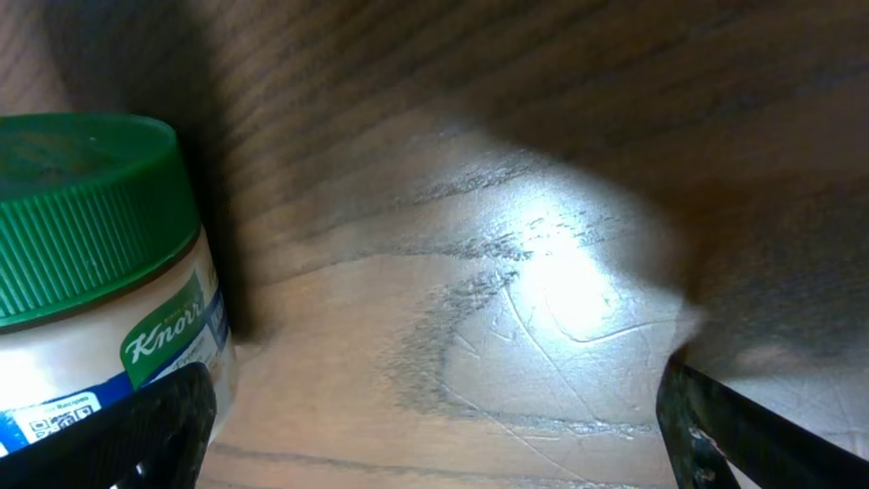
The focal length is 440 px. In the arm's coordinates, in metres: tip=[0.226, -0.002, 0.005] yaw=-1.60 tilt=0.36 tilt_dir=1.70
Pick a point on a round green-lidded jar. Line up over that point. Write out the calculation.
Round green-lidded jar: pixel (113, 317)
Where the gripper would land: (459, 342)
Gap right in the image ~ -0.059 m
Gap up in the image ~ 0.021 m
Image right, in the arm's axes = (cos(yaw), sin(yaw)) = (cos(-1.60), sin(-1.60)) = (-0.029, -1.000)
Image up, in the arm's axes = (-sin(yaw), cos(yaw)) = (1.000, -0.029)
Move = gap right * image right + gap up * image up = -0.059 * (-0.029, -1.000) + 0.021 * (1.000, -0.029) = (0.023, 0.058) m
New position = tip + move = (0.226, -0.002) + (0.023, 0.058) = (0.249, 0.056) m
Length of the move = sqrt(0.023**2 + 0.058**2) = 0.062 m
Lined up before the move (within 0.02 m)? 0.062 >= 0.02, so no
